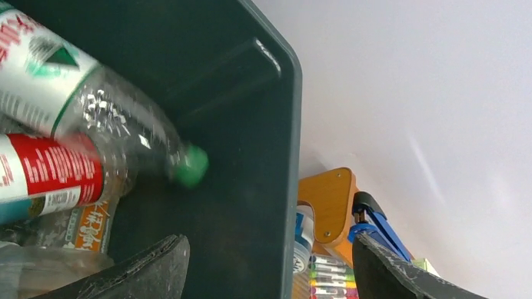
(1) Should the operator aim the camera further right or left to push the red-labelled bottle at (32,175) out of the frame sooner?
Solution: right
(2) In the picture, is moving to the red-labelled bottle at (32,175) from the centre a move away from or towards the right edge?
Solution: away from
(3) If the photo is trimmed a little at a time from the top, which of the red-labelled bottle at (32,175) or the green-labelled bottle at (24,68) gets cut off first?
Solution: the green-labelled bottle
